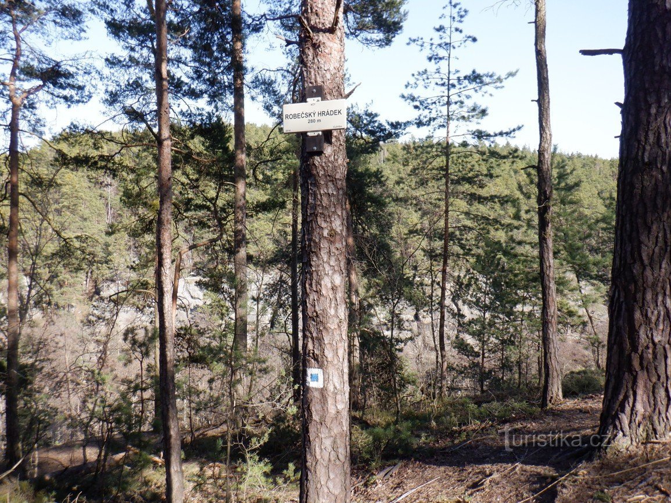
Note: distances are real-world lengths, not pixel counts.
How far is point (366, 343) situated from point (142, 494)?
5.10m

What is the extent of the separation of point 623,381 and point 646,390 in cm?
15

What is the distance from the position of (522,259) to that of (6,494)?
44.4ft

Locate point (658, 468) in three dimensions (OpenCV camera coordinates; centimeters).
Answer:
(210, 141, 288)

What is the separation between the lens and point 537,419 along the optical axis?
599cm

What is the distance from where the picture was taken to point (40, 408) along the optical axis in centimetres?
980

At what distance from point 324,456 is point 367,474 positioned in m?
2.93

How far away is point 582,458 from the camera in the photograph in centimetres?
337

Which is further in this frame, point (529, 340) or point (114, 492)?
point (529, 340)

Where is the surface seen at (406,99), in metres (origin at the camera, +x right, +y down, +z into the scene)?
(1.98, -4.25, 12.33)

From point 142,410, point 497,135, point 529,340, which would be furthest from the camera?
point 529,340

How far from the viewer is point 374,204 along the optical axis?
1120 centimetres

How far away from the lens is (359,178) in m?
10.9

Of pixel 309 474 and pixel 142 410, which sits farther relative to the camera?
pixel 142 410

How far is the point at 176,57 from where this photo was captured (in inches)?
308

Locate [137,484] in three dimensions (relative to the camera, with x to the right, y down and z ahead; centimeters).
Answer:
(-343, 402, 765)

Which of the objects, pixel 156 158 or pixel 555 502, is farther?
pixel 156 158

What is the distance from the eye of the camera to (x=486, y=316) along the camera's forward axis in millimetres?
19656

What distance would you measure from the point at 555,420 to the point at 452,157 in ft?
29.0

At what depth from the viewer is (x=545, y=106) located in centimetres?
742

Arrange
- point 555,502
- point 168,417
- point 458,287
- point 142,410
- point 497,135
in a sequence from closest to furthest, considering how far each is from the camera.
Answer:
point 555,502
point 168,417
point 142,410
point 497,135
point 458,287

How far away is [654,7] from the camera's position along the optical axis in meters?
3.34

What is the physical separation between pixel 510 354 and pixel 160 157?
15754 millimetres
